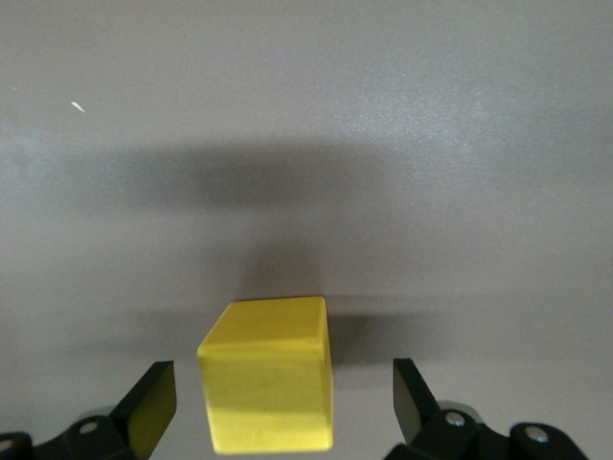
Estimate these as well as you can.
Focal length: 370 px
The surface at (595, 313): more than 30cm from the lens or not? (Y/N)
N.
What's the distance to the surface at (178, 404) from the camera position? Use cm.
20cm.
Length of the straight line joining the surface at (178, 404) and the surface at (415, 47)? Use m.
0.22m.
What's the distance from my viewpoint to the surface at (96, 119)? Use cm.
18cm.
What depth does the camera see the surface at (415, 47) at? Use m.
0.16m.
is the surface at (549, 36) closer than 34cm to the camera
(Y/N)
Y.
